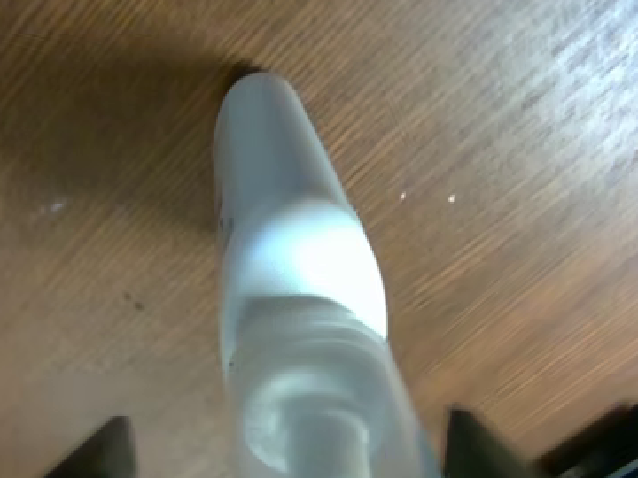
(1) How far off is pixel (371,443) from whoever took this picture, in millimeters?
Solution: 78 mm
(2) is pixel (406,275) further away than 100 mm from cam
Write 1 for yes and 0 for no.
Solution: 1
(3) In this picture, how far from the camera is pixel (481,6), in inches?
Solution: 6.9 in
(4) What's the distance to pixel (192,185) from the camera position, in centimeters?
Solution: 18.8 cm
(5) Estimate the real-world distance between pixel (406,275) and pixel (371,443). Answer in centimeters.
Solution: 14.6 cm
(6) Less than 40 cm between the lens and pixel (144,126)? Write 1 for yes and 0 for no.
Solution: 1
